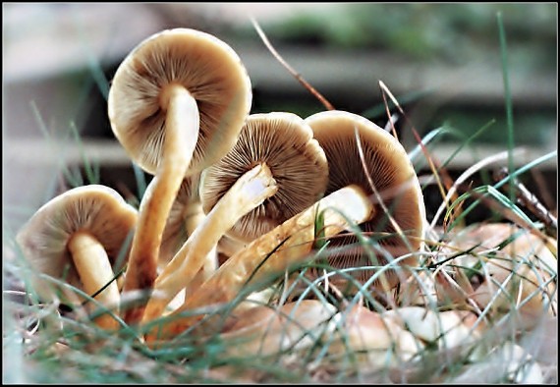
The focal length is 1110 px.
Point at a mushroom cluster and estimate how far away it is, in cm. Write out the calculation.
Position in the image: (228, 193)
Opposite edges: (39, 210), (420, 187)
Span in the image = √((420 - 39)² + (210 - 187)²) = 382 px
Physical span ≈ 10.6 cm
Distance from the camera = focal length × physical span / span in the image = 1110 × 10.6 / 382 = 30.8 cm
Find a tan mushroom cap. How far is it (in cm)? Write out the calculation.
Position in the image: (384, 181)
Opposite edges: (345, 112), (398, 281)
Span in the image = √((398 - 345)² + (281 - 112)²) = 177 px
Physical span ≈ 5.0 cm
Distance from the camera = focal length × physical span / span in the image = 1110 × 5.0 / 177 = 31.4 cm
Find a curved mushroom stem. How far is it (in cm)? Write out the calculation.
Position in the image: (162, 193)
Opposite edges: (129, 322), (188, 92)
Span in the image = √((188 - 129)² + (322 - 92)²) = 237 px
Physical span ≈ 6.2 cm
Distance from the camera = focal length × physical span / span in the image = 1110 × 6.2 / 237 = 29.0 cm
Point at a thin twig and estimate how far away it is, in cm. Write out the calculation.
Position in the image: (290, 68)
Opposite edges: (251, 18), (330, 109)
Span in the image = √((330 - 251)² + (109 - 18)²) = 121 px
Physical span ≈ 3.7 cm
Distance from the camera = focal length × physical span / span in the image = 1110 × 3.7 / 121 = 33.9 cm
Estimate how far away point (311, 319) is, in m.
0.264
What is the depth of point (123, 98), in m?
0.304
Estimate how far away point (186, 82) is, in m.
0.307
